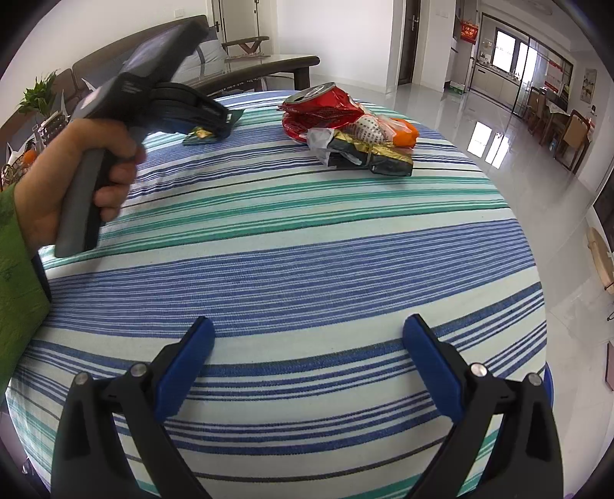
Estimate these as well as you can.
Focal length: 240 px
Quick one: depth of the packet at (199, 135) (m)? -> Estimated at 0.24 meters.
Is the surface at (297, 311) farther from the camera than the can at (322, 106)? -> no
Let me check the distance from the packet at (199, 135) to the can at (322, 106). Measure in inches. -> I'd say 6 inches.
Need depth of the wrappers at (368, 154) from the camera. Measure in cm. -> That's 17 centimeters.
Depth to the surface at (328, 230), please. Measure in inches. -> Estimated at 6 inches.
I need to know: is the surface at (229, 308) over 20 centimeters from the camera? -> no
